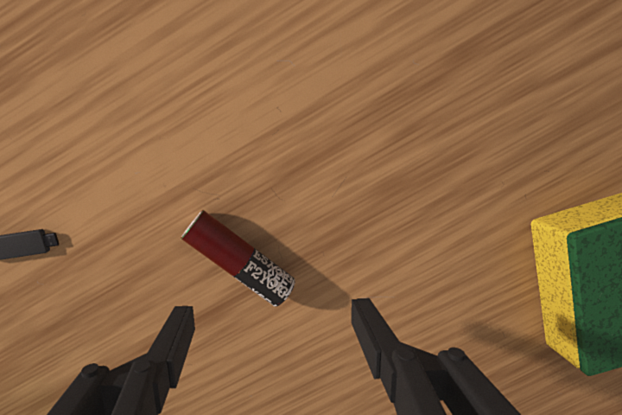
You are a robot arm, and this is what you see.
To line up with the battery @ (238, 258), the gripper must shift left.
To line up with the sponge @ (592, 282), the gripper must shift right.
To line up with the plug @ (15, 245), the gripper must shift left.
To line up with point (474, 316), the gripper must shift right.
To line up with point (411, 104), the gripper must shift right.
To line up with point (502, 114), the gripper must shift right.
